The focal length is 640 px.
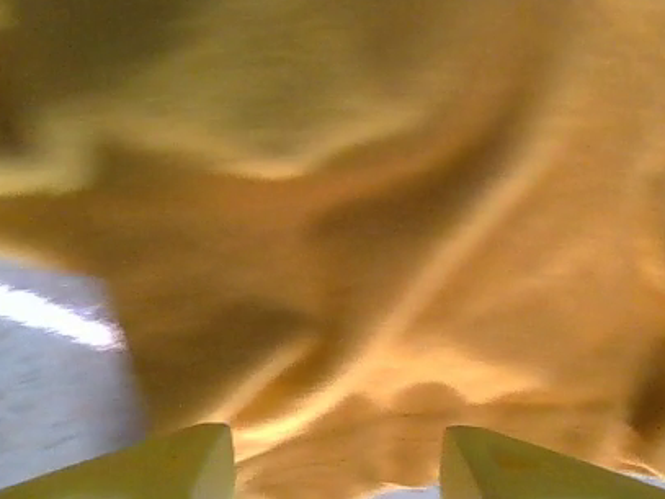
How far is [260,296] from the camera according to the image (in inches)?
5.36

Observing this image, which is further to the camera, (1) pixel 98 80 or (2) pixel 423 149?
(2) pixel 423 149

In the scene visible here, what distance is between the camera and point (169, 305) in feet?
0.44

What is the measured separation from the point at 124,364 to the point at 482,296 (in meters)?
0.09

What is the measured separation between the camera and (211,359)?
13.8 cm

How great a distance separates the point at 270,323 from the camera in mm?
139

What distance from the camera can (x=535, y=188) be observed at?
0.480 feet

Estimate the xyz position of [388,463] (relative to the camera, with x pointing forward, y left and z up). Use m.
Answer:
(0.175, -0.015, -0.058)

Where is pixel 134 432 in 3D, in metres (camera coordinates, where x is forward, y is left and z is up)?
(0.148, 0.046, -0.042)

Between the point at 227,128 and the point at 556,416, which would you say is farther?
the point at 556,416

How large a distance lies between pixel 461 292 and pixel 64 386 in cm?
9.2

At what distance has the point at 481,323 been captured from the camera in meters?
0.16

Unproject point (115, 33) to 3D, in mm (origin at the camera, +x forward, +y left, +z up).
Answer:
(108, 38, 37)

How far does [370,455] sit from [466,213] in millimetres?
73

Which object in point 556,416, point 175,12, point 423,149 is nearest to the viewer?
point 175,12

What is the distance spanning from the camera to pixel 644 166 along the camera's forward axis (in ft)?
0.50

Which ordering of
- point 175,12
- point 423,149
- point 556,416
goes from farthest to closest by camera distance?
point 556,416 → point 423,149 → point 175,12

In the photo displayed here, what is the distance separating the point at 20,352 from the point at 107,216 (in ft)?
0.12

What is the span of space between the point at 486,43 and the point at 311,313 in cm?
6.7

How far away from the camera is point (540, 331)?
168mm

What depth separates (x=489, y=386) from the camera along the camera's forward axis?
17.3cm

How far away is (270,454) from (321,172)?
7.5cm
